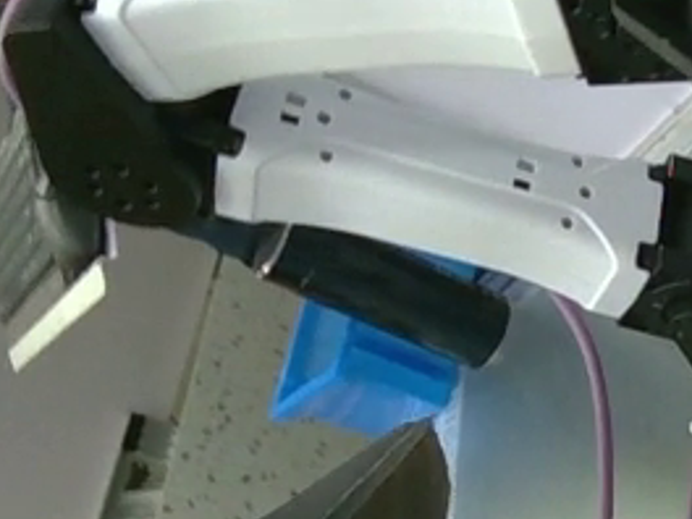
Question: What's the depth to the spot at (79, 386)?
Answer: 2.4m

Question: What's the depth to the spot at (192, 439)?
Answer: 2.5m

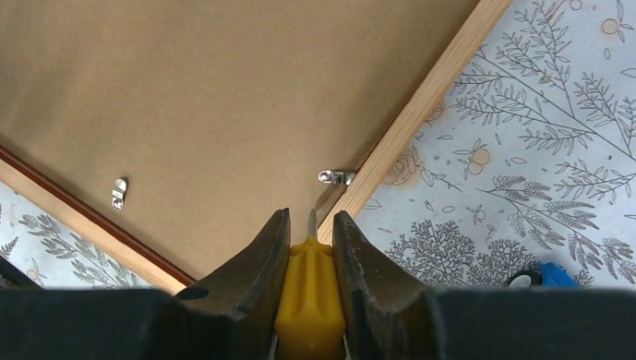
Question: What's the depth to the spot at (162, 3)?
Answer: 0.2m

Question: What's the depth to the spot at (615, 67)?
Answer: 0.2m

